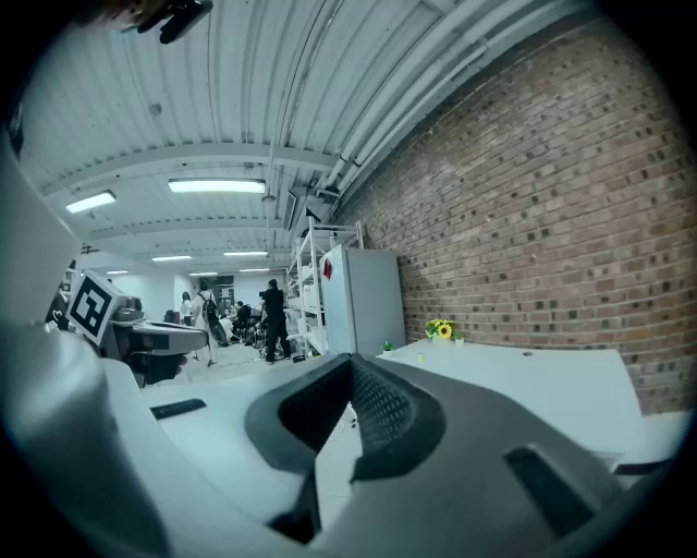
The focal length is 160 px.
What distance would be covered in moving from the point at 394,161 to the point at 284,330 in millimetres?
3034

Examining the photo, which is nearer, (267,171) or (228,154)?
(228,154)

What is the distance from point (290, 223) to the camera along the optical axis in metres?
2.932

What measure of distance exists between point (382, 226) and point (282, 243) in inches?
140.02

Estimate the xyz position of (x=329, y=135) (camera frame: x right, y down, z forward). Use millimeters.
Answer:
(-220, -1586, 1521)

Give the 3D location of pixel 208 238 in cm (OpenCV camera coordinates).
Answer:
(-362.8, -98.8, 344.8)

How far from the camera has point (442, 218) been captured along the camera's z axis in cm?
104.9

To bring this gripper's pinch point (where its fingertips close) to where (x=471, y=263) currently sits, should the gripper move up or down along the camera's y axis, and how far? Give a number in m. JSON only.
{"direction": "up", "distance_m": 0.135}

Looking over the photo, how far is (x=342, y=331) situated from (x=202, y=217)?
11.890 ft

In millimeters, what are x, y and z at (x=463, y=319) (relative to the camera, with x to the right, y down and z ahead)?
(757, 288, 945)

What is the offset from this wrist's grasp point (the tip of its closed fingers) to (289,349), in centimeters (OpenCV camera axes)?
(-112.7, 133.2, 277.0)

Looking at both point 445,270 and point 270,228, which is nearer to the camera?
point 445,270

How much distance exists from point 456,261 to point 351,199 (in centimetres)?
173.6

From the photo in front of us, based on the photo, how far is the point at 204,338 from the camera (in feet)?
0.572

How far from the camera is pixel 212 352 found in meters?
2.585

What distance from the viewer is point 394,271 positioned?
54.49 inches

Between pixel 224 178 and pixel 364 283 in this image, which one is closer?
pixel 364 283

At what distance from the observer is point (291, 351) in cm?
297.6

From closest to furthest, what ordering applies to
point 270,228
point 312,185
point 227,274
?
point 312,185
point 270,228
point 227,274

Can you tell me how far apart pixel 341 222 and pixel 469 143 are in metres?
2.027

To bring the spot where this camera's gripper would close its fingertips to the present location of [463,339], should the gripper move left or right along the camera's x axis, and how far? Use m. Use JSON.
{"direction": "right", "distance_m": 0.724}

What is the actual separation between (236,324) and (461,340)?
207.52 inches

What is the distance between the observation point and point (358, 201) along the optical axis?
6.748 ft

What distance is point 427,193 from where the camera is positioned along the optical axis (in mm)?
1135

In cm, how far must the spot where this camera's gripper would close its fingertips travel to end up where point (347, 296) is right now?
103.2

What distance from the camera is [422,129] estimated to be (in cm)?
105.5

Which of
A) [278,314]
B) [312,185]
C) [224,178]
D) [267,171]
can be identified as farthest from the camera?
[278,314]
